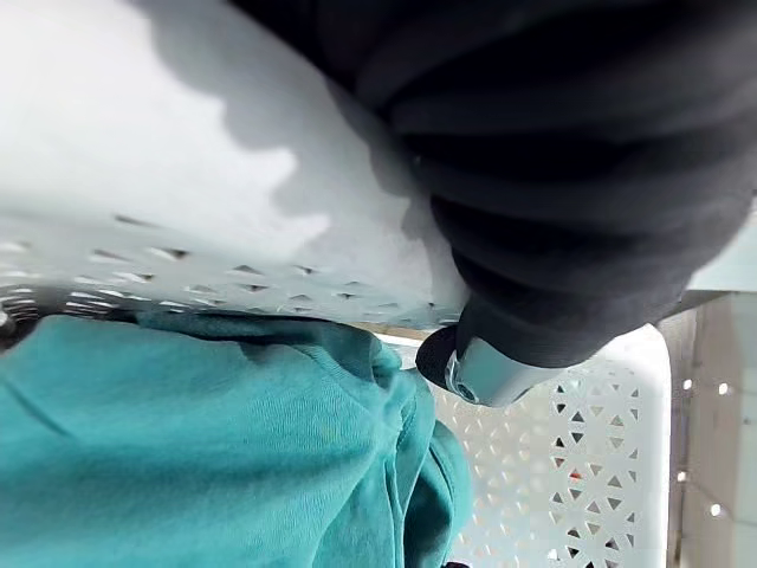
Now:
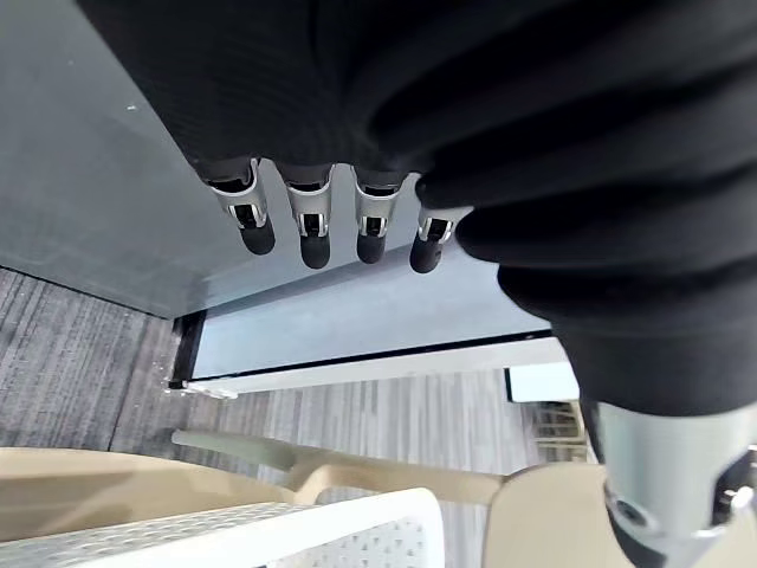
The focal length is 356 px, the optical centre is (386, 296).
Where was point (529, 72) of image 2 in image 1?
on the gripper
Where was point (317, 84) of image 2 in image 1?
moved
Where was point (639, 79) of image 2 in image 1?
on the gripper
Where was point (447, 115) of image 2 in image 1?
on the gripper
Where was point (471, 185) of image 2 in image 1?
on the gripper
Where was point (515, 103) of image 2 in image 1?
on the gripper
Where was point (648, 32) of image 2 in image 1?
on the gripper
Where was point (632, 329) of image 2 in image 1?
on the gripper
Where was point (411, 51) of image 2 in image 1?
on the gripper
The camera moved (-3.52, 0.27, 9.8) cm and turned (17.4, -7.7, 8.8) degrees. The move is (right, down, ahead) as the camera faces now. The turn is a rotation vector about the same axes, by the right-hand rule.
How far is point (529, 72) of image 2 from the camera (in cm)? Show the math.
In image 1: it moves with the camera, so can't triangulate
Depth by eye ≈ 4.5 cm
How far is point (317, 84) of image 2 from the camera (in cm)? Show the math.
In image 1: it moved, so can't triangulate
Depth by eye ≈ 6.0 cm
